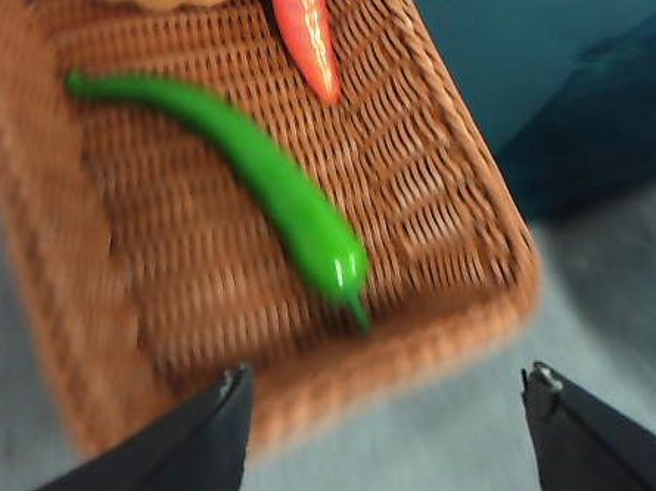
remaining gripper advance to the pepper seen at (x=263, y=177)?
(A) 4.8 cm
(B) 17.4 cm
(C) 9.2 cm
(B) 17.4 cm
How far does the hand need to go straight ahead to be even with the woven wicker basket seen at (x=425, y=177)?
(A) 5.2 cm
(B) 38.0 cm
(C) 19.6 cm
(D) 10.1 cm
(C) 19.6 cm
quick check: the pepper seen at (x=263, y=177) left or right of the tool tip
(A) right
(B) left
(B) left
Is the tool tip left of the woven wicker basket seen at (x=425, y=177)?
(A) Yes
(B) No
(A) Yes
